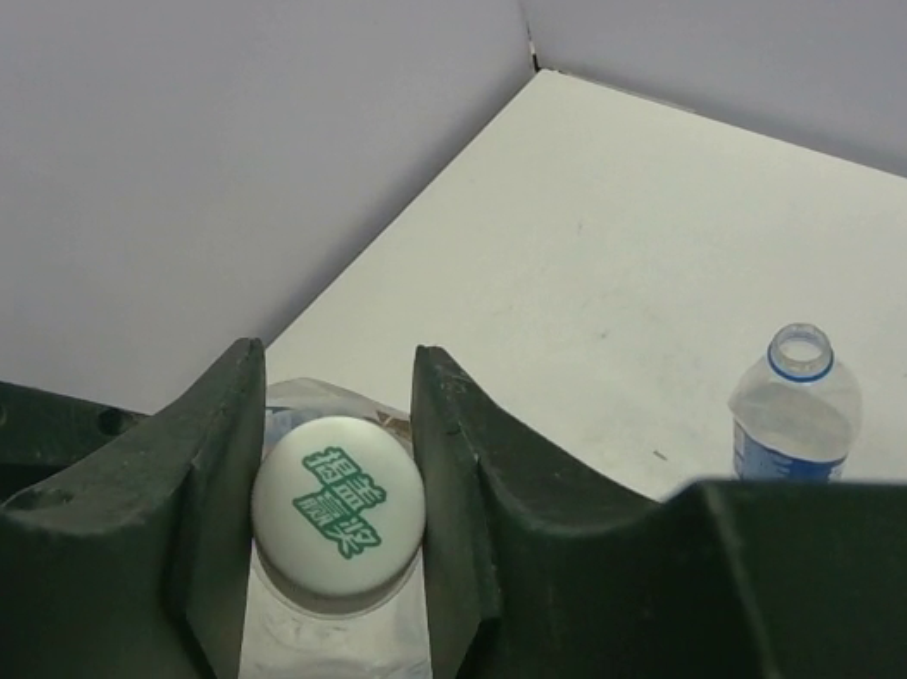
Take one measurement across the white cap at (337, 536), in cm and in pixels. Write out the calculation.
True span ≈ 3.0 cm
Edge pixels: (337, 417), (337, 604)
Span in pixels = 604 - 417 = 187 px
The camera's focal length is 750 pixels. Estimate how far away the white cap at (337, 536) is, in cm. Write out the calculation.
Depth = focal length * true span / span in pixels = 750 * 3.0 / 187 = 12.0 cm
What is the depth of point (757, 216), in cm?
70.5
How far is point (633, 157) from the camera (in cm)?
80.4
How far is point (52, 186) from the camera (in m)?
0.60
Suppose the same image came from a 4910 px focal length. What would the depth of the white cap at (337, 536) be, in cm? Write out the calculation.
Depth = focal length * true span / span in pixels = 4910 * 3.0 / 187 = 78.8 cm
